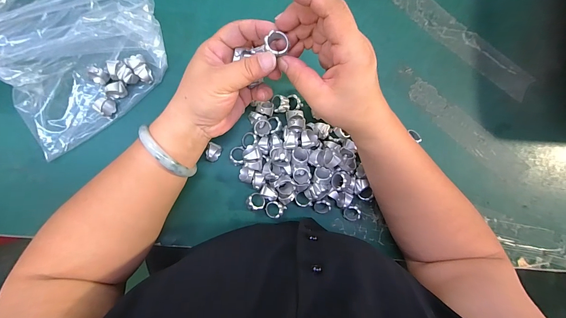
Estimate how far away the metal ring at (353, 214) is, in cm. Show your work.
Edge pixels: (342, 213), (361, 213)
Actual size ≈ 2.4 cm
Size in pixels = 361 − 342 = 19 px
Focal length ≈ 260 px
Depth = focal length × actual size / size in pixels = 260 × 2.4 / 19 = 32.8 cm
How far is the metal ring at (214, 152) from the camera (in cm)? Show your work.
Edge pixels: (216, 143), (209, 161)
Actual size ≈ 2.2 cm
Size in pixels = √((216 − 209)² + (161 − 143)²) = 19 px
Depth = focal length × actual size / size in pixels = 260 × 2.2 / 19 = 30.1 cm
